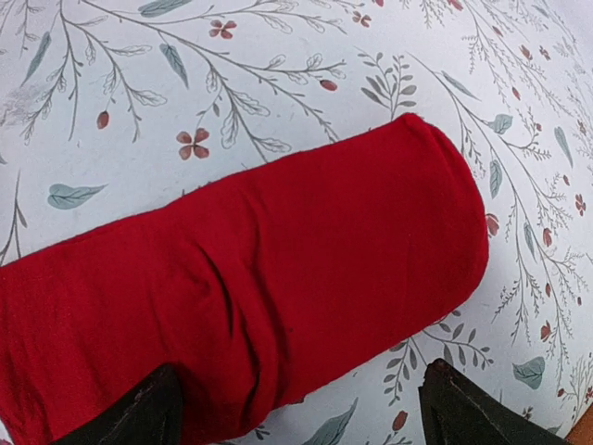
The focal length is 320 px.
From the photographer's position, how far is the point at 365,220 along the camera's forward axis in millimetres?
117

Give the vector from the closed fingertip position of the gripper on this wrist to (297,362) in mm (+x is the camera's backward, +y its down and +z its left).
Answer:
(-9, -3, 1)

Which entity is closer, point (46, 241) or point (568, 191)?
point (46, 241)

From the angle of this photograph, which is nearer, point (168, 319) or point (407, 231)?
point (168, 319)

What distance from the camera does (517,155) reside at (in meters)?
0.15

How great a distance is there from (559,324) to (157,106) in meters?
0.24

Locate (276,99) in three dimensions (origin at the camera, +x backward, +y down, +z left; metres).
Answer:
(-0.126, -0.051, 0.009)

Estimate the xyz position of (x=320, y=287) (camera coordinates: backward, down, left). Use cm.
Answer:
(-10.9, 2.4, -0.8)

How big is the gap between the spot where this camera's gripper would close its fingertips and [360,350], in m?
0.03

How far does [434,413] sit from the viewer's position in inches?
3.28

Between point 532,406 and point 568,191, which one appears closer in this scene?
point 532,406

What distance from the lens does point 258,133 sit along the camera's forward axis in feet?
0.40

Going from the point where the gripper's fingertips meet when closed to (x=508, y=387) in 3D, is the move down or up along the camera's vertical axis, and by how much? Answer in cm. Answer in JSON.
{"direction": "down", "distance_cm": 3.6}

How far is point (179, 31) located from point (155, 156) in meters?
0.07

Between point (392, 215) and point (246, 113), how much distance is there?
7.1 centimetres

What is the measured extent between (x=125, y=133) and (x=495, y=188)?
0.579 ft

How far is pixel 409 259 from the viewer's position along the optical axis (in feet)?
0.39

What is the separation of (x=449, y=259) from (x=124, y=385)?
13.5 centimetres

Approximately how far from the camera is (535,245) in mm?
144

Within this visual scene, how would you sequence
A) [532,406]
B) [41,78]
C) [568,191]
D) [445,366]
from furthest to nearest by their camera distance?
[568,191] > [532,406] > [41,78] > [445,366]

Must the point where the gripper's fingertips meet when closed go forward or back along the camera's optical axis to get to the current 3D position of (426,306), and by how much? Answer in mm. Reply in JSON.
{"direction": "forward", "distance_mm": 24}

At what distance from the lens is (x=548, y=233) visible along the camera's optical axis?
149 millimetres

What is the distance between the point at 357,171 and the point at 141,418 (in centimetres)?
11.2

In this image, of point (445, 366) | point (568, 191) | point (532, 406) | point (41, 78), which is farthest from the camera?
point (568, 191)

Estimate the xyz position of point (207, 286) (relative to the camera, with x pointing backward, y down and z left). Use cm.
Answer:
(-10.0, 2.2, 3.0)

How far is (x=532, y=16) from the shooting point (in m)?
0.21

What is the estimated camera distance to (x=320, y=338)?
105mm
